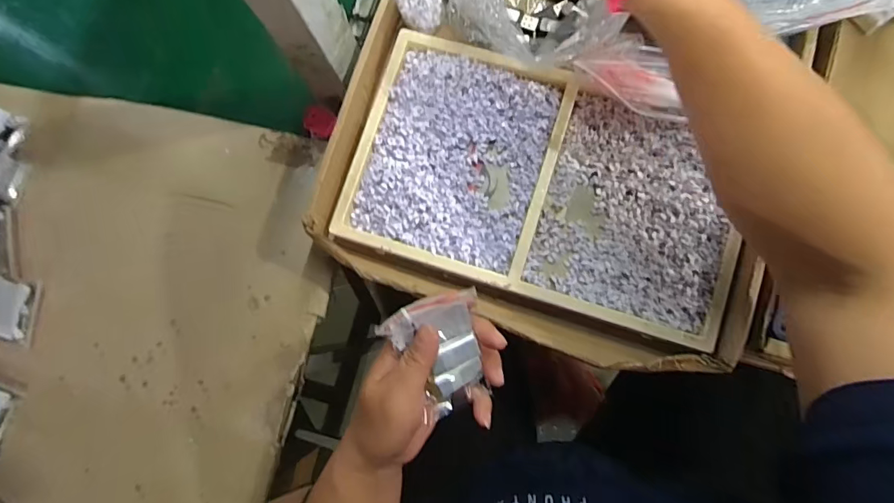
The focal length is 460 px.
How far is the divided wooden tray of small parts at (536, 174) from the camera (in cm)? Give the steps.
Edge pixels: (362, 132), (739, 251)
Real size: about 34.3 cm
Size in pixels = sqrt((739 - 362)^2 + (251 - 132)^2) = 395 px
Distance = focal length * real size / size in pixels = 460 * 34.3 / 395 = 39.9 cm
